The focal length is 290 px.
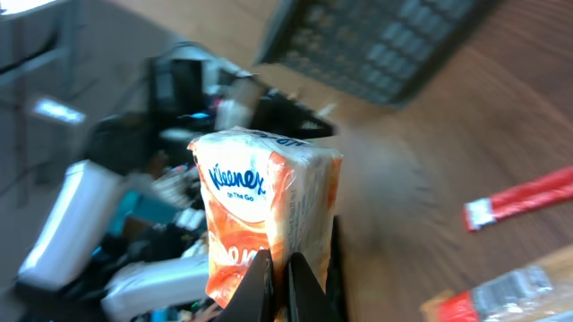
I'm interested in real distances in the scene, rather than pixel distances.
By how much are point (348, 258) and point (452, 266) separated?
0.655 ft

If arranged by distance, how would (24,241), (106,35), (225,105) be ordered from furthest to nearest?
(24,241)
(106,35)
(225,105)

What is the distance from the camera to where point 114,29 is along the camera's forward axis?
326.7 cm

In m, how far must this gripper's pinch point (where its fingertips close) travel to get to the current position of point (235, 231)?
0.021

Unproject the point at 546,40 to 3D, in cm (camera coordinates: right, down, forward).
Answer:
(30.7, -13.9, 33.7)

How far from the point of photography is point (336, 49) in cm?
45.6

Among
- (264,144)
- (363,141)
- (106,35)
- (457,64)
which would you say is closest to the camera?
(264,144)

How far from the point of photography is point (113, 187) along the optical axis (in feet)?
1.172

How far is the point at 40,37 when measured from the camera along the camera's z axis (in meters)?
3.076

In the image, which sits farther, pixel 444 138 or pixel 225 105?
pixel 444 138

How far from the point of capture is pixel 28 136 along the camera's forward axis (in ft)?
11.806

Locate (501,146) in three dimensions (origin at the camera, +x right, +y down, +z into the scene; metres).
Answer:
(0.250, -0.015, 0.331)

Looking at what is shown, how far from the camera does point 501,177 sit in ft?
1.034

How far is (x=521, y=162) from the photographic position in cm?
30.3

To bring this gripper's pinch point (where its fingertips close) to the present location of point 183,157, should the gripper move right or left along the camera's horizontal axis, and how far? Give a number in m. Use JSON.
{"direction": "left", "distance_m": 0.124}

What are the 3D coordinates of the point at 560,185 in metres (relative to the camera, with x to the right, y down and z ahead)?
(0.244, 0.023, 0.255)

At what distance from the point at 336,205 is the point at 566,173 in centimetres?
39.7

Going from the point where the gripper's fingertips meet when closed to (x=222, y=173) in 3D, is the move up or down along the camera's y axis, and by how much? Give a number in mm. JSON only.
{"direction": "up", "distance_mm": 30}

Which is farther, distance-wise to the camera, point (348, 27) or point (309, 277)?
point (348, 27)

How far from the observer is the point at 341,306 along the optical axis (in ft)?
1.495

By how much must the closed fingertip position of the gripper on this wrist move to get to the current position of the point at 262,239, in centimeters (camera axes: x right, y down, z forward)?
(-0.7, -0.9, 0.1)

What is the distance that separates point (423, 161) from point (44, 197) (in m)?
5.077

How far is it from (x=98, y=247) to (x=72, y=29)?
3805mm

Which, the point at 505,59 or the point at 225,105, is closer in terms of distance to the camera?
the point at 225,105

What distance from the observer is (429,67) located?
0.478m

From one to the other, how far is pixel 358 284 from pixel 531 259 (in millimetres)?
243

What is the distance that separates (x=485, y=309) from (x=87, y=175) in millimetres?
436
